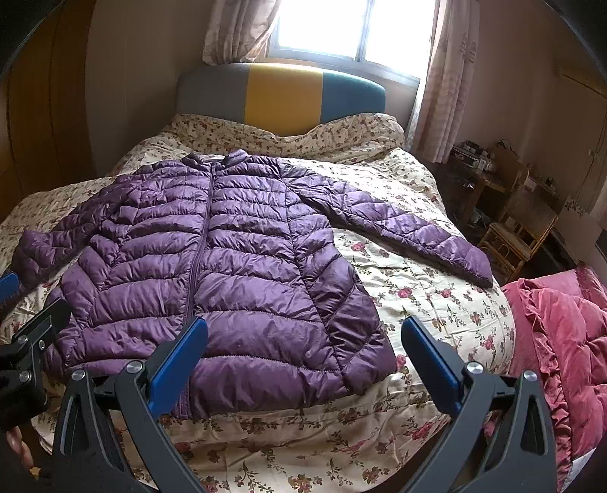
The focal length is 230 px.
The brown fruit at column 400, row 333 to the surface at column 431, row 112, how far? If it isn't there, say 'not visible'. not visible
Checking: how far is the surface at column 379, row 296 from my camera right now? 324 mm
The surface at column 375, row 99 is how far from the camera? 1054 mm
